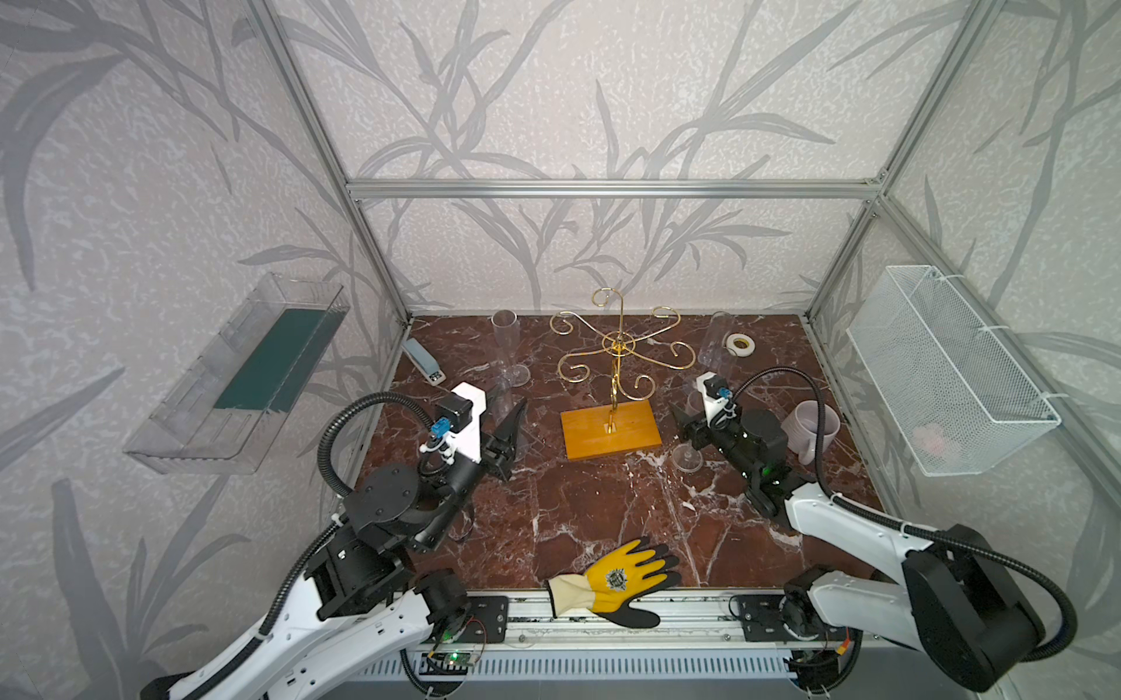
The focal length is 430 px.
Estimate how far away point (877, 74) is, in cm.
81.4
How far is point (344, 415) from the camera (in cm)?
36.4
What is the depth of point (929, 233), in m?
0.866
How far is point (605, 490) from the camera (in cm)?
90.6
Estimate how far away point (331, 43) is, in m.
0.766
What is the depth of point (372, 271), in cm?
111.0
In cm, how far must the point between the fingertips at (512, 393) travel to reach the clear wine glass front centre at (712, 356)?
57.6
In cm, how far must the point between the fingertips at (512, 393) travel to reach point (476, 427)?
11.2
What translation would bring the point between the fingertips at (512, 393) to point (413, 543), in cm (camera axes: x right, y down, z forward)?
-9.1, 15.6, -10.4
